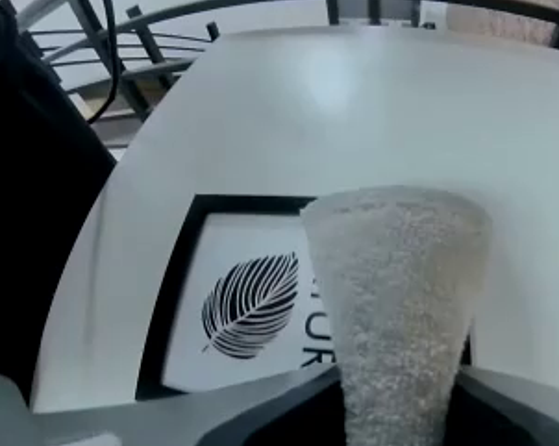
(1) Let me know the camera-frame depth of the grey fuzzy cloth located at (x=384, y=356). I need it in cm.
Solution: Its depth is about 7.9 centimeters.
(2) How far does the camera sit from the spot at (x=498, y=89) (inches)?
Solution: Its depth is about 8.9 inches.
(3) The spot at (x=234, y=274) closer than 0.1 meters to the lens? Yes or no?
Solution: No.
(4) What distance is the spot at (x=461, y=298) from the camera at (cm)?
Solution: About 7.8 centimeters.
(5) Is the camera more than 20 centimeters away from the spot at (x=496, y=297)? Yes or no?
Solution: No.
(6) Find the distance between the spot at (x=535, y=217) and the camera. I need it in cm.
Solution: Its depth is about 14.6 centimeters.
